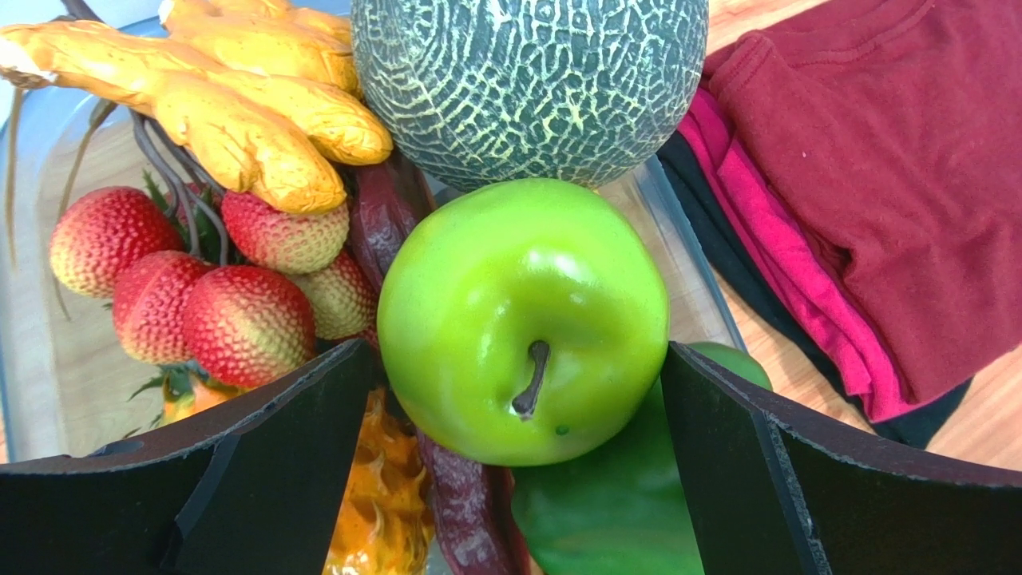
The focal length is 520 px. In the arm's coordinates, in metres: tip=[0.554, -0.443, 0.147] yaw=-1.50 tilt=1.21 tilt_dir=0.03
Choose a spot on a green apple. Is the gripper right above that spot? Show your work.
Green apple: at (523, 320)
Where the gripper would land: (515, 358)
Error right in the picture ≈ -0.002 m
Error up in the picture ≈ 0.002 m
Picture right, in the arm's axes = (cos(yaw), sin(yaw)) = (cos(-1.50), sin(-1.50)) = (0.071, -0.997)
Picture up, in the arm's axes = (-sin(yaw), cos(yaw)) = (0.997, 0.071)
Move = error right × picture right + error up × picture up = -0.002 × (0.071, -0.997) + 0.002 × (0.997, 0.071) = (0.002, 0.002) m
Goal = tip + move = (0.554, -0.443) + (0.002, 0.002) = (0.556, -0.441) m
Distance to move = √(0.002² + 0.002²) = 0.003 m
Lined up (within 0.02 m)? 0.003 < 0.02, so yes
